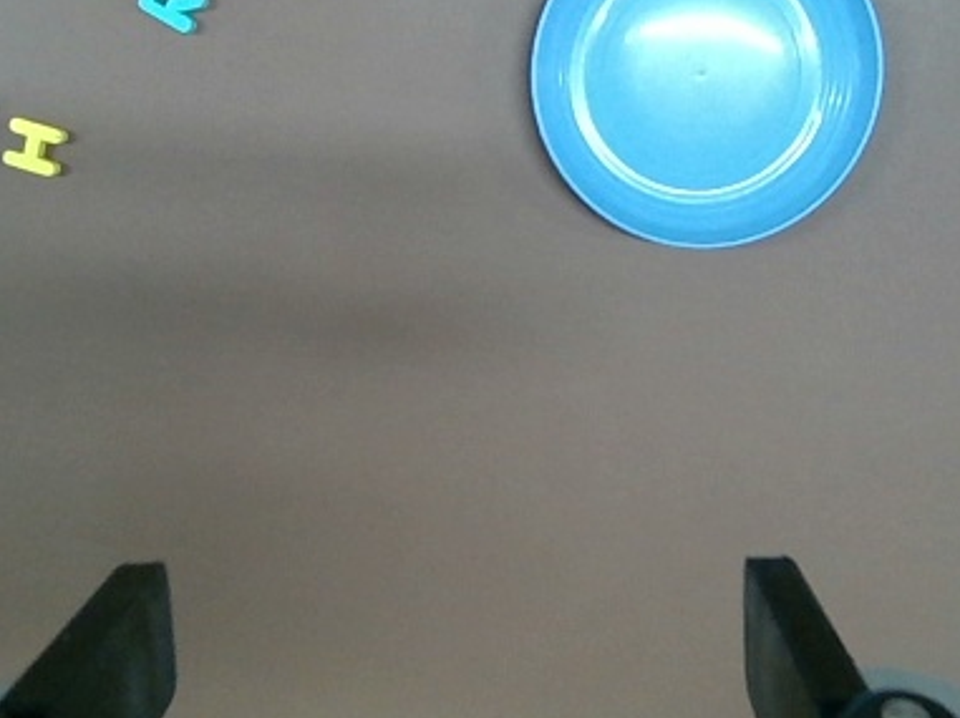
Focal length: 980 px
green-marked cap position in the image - not in frame
